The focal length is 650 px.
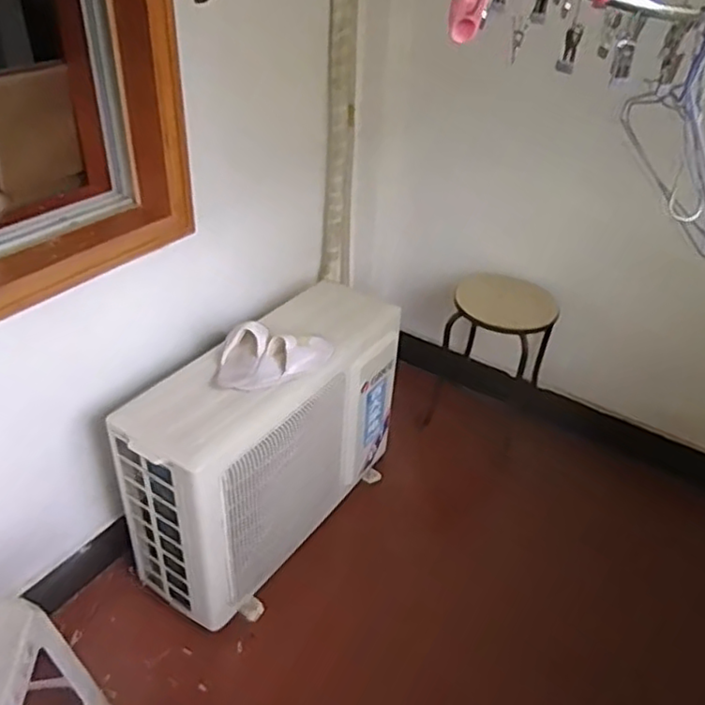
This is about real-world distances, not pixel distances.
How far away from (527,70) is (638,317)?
81.9 cm

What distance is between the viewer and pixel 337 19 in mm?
1620

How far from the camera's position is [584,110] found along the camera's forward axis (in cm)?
185.2

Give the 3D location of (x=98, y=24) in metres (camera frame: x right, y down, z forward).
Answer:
(-0.495, -0.640, 1.272)

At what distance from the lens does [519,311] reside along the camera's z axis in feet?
6.106

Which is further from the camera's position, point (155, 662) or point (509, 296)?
point (509, 296)

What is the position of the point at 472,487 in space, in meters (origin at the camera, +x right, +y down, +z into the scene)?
(0.376, 0.420, 2.034)

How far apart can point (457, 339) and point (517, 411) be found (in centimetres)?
30.5

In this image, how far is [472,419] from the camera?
2.124 m

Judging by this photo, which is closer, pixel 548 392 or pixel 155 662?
pixel 155 662

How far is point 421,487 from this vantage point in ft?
6.653

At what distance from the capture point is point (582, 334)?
209.2cm

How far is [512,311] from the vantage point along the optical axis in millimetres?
1873

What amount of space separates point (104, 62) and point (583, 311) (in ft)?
4.982

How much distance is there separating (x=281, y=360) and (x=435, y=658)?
0.839m

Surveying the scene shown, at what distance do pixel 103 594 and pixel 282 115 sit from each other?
128.3 cm

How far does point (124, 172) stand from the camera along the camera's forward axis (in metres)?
1.456

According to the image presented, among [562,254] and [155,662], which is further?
[562,254]

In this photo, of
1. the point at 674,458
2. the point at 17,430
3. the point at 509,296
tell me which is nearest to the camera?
the point at 17,430

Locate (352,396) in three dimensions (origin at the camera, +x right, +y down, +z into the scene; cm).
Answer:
(0.1, 11.0, 164.9)

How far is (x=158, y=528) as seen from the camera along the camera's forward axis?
1.396m

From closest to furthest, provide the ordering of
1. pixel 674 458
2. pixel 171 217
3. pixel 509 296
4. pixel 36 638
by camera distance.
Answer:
pixel 36 638 → pixel 171 217 → pixel 509 296 → pixel 674 458

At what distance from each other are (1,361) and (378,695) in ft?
3.595
